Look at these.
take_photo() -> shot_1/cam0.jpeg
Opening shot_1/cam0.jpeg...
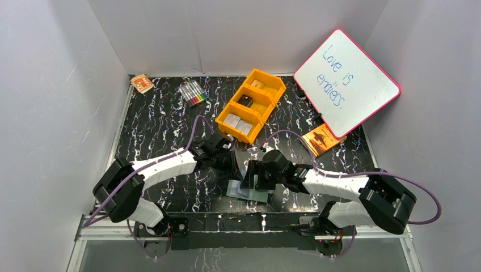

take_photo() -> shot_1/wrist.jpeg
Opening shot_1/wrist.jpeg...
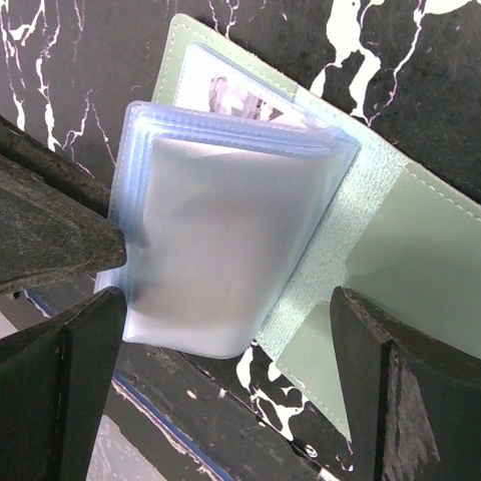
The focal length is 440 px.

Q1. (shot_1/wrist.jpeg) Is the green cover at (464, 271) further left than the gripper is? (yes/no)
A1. no

